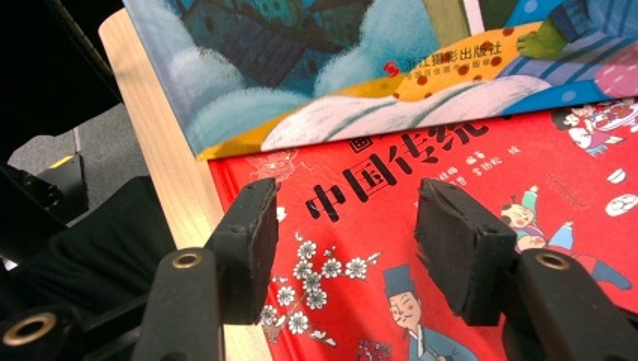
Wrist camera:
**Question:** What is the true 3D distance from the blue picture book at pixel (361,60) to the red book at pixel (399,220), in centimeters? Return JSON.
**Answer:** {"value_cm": 8.1}

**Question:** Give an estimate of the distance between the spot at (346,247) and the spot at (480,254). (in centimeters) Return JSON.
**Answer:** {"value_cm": 8.5}

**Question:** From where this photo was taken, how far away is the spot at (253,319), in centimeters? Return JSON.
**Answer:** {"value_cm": 7.5}

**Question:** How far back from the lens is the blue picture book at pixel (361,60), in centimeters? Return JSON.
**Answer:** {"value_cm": 16.3}

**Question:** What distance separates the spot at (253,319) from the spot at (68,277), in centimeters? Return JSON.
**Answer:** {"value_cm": 22.6}

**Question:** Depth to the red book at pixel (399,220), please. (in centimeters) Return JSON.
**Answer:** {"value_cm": 15.1}

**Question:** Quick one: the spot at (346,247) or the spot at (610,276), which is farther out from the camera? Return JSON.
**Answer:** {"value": "spot at (346,247)"}

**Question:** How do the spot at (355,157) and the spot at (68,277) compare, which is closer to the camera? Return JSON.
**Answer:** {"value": "spot at (355,157)"}

